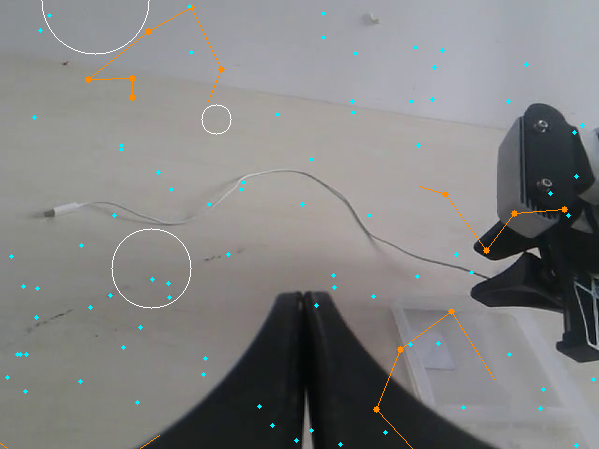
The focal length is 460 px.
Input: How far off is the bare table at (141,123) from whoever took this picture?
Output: 21.2 inches
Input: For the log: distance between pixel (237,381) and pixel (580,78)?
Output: 29.0 inches
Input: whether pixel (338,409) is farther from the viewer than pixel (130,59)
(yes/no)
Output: No
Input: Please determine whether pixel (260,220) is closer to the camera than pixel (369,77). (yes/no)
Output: Yes
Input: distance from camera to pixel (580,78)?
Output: 25.8 inches
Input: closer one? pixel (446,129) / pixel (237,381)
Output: Pixel (237,381)
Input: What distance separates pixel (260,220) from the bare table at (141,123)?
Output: 8.3 inches
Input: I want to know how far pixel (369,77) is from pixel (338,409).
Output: 24.9 inches
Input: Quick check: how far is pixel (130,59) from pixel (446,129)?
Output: 18.2 inches
